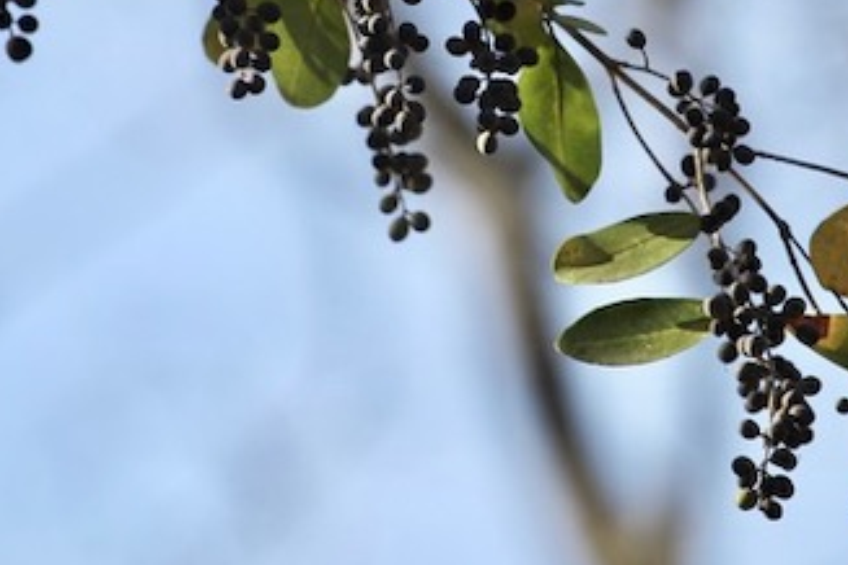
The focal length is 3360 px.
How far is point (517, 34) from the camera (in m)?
0.912
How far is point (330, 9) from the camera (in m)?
0.965
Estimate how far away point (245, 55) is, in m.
0.908
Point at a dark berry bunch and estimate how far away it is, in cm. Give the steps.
Location: (761, 374)
Endpoints: (740, 242), (781, 514)
Apparent size = √((781 - 740)² + (514 - 242)²) = 275 px
Real size ≈ 7.2 cm
Depth = focal length × real size / apparent size = 3360 × 7.2 / 275 = 88.0 cm
